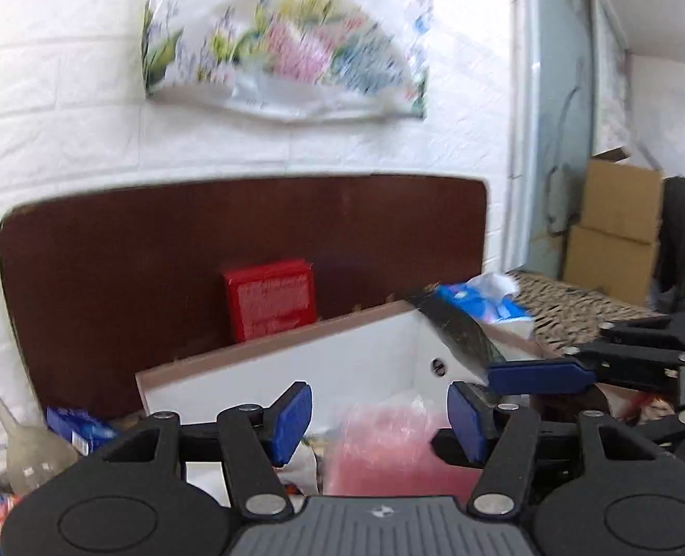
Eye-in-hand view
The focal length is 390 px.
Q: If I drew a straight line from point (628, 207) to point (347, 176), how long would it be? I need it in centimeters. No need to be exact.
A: Around 120 cm
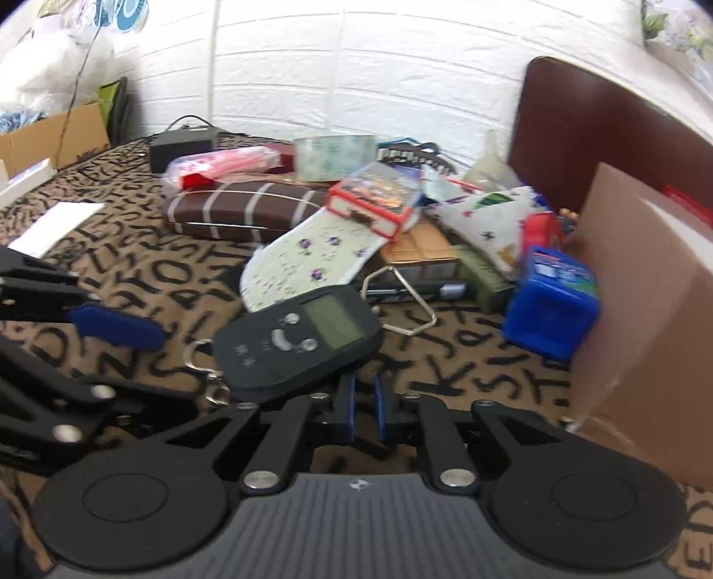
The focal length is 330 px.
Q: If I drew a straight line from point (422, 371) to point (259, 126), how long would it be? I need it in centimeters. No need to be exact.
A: Around 56 cm
